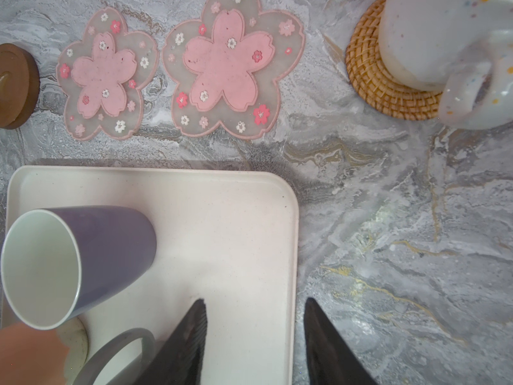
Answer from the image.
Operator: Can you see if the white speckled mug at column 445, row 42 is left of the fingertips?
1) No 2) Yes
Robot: 1)
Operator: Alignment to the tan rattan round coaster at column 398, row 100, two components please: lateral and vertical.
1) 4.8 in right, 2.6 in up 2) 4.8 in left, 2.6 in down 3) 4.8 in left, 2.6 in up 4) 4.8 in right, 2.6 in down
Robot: 1)
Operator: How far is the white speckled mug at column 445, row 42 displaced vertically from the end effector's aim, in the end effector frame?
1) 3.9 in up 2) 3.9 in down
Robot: 1)
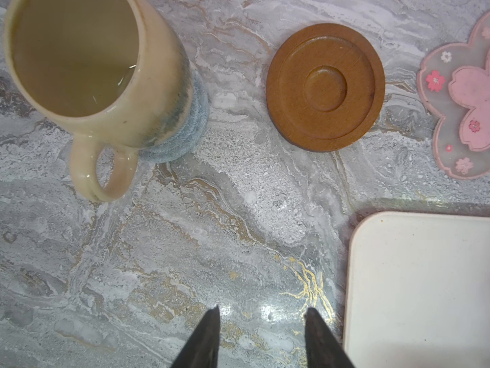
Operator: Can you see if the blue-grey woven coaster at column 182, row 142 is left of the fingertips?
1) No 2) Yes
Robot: 2)
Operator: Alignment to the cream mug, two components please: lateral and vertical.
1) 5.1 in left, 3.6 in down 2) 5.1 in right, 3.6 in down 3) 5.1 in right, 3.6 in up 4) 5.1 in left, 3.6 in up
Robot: 4)
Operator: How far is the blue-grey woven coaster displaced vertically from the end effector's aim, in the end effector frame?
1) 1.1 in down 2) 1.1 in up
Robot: 2)
